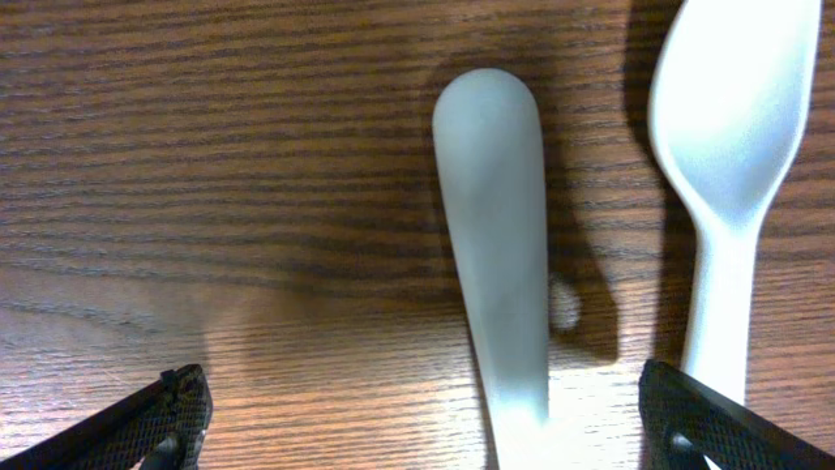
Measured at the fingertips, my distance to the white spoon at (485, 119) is 6.0 cm.
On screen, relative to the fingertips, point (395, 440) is lower.
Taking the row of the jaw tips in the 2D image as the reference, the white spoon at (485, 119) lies above it.
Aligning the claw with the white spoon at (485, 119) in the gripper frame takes 1.5 cm right and 5.7 cm up.
